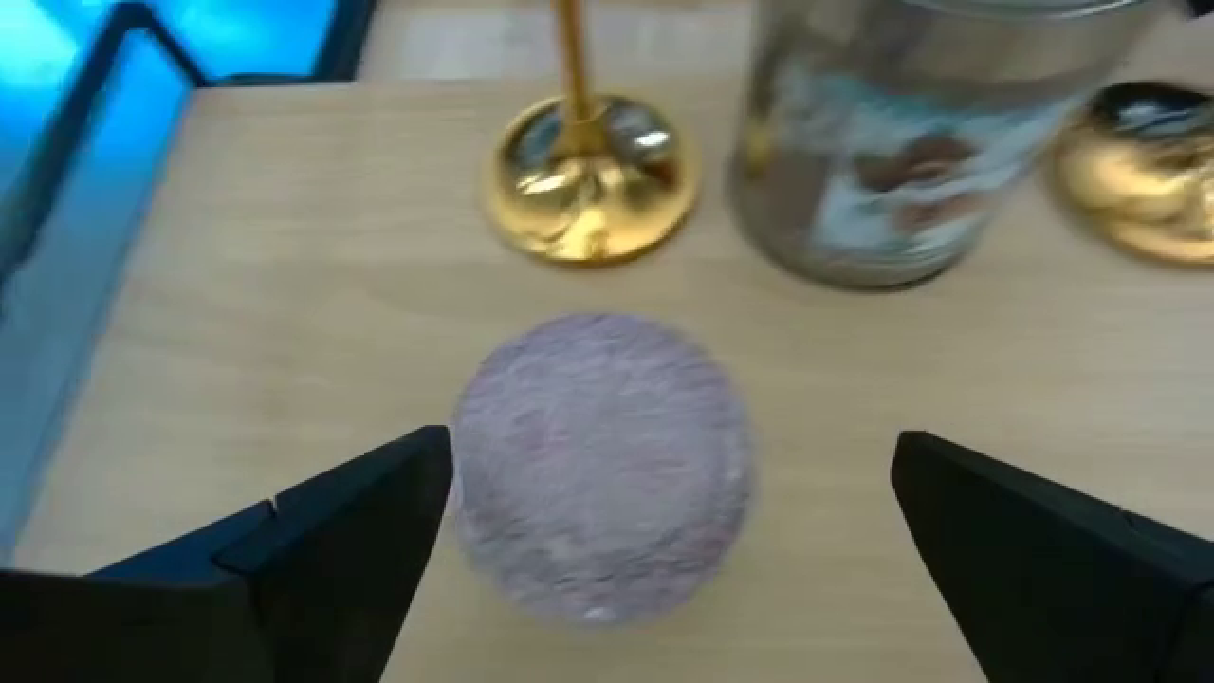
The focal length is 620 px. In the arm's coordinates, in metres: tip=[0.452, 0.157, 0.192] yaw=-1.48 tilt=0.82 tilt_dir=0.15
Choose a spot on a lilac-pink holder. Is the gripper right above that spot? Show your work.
Lilac-pink holder: pixel (598, 465)
Spot straight below the gripper: (669, 465)
Error right in the image ≈ -0.014 m
Error up in the image ≈ 0.000 m
Image right, in the arm's axes = (cos(yaw), sin(yaw)) = (cos(-1.48), sin(-1.48)) = (0.091, -0.996)
Image up, in the arm's axes = (-sin(yaw), cos(yaw)) = (0.996, 0.091)
Move = error right × image right + error up × image up = -0.014 × (0.091, -0.996) + 0.000 × (0.996, 0.091) = (-0.001, 0.014) m
Target = tip + move = (0.452, 0.157) + (-0.001, 0.014) = (0.451, 0.171) m
Length of the move = √((-0.001)² + 0.014²) = 0.014 m
Lined up (within 0.02 m)? 0.014 < 0.02, so yes
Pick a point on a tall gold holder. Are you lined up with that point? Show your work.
Tall gold holder: pixel (587, 171)
Spot straight below the gripper: (669, 465)
Error right in the image ≈ -0.019 m
Error up in the image ≈ 0.095 m
Image right, in the arm's axes = (cos(yaw), sin(yaw)) = (cos(-1.48), sin(-1.48)) = (0.091, -0.996)
Image up, in the arm's axes = (-sin(yaw), cos(yaw)) = (0.996, 0.091)
Move = error right × image right + error up × image up = -0.019 × (0.091, -0.996) + 0.095 × (0.996, 0.091) = (0.093, 0.028) m
Target = tip + move = (0.452, 0.157) + (0.093, 0.028) = (0.545, 0.185) m
Length of the move = √(0.093² + 0.028²) = 0.097 m
Lined up (within 0.02 m)? 0.097 ≥ 0.02, so no
